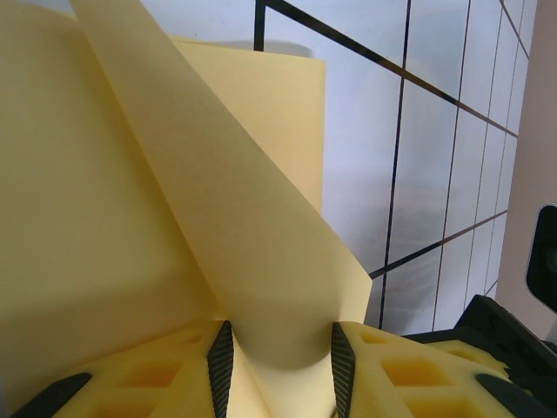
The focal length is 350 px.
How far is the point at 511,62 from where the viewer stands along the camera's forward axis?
0.363 meters

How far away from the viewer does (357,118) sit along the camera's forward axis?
0.141 metres

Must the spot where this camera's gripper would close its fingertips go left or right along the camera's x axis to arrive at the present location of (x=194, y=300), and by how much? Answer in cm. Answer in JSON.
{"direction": "left", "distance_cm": 2.3}

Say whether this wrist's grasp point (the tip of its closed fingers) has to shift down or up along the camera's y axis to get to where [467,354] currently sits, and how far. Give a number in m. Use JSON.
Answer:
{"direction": "down", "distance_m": 0.021}

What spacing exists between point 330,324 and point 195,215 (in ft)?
0.172

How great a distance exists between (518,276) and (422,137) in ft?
1.526

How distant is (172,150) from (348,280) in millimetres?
62

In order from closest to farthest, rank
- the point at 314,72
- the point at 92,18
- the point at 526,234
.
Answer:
the point at 92,18 → the point at 314,72 → the point at 526,234

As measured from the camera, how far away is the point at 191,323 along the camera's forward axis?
90mm

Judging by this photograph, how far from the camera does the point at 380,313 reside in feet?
0.611

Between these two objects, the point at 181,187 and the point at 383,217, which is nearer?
the point at 181,187

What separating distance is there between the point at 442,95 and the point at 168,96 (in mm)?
201

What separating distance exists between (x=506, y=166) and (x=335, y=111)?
0.400 metres

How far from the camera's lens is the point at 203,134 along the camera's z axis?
7.1cm

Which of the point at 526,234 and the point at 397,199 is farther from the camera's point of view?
the point at 526,234

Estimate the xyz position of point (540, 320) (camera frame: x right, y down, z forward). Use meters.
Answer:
(0.401, 0.166, 0.519)

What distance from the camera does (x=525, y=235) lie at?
1.712ft

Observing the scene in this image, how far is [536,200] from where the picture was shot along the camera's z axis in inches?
20.11

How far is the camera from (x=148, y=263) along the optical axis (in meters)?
0.080

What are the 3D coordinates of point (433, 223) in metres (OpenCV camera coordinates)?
(0.108, 0.008, 0.235)

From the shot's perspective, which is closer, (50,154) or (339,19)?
(50,154)

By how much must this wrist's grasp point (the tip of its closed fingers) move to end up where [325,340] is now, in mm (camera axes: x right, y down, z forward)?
(13, 4, 8)

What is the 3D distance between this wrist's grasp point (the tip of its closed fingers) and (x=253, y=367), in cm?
1.5

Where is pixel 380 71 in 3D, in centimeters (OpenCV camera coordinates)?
(4.6, -6.1, 15.1)

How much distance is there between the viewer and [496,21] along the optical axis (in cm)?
29.3

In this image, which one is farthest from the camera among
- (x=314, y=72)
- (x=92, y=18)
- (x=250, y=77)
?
(x=314, y=72)

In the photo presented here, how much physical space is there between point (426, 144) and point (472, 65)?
10.5 cm
